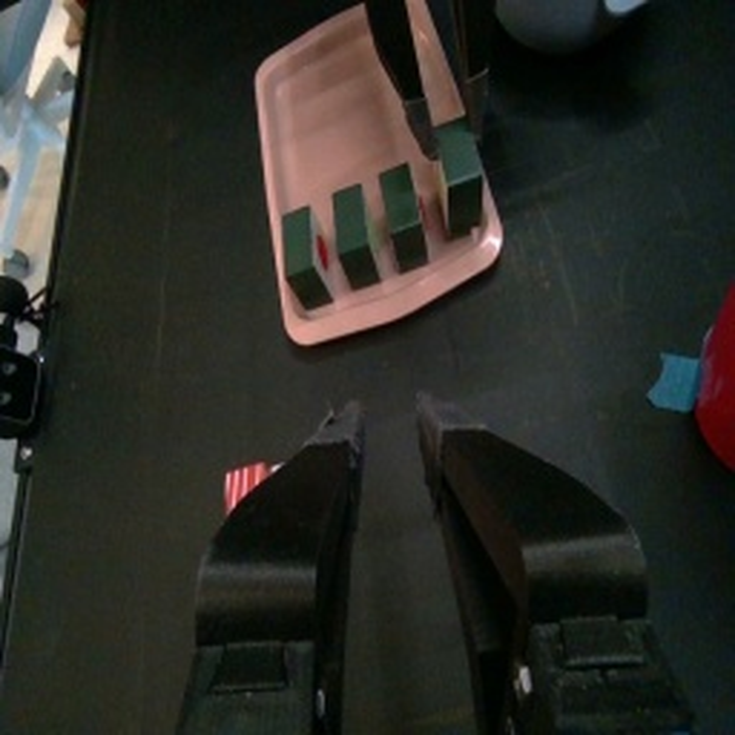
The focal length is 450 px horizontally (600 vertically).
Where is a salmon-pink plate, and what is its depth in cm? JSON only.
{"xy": [331, 119], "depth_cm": 35.4}
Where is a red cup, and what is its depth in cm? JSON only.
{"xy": [716, 403], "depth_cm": 20.5}
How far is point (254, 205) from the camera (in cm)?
35.6
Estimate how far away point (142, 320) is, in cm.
34.7
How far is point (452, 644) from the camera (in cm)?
23.2
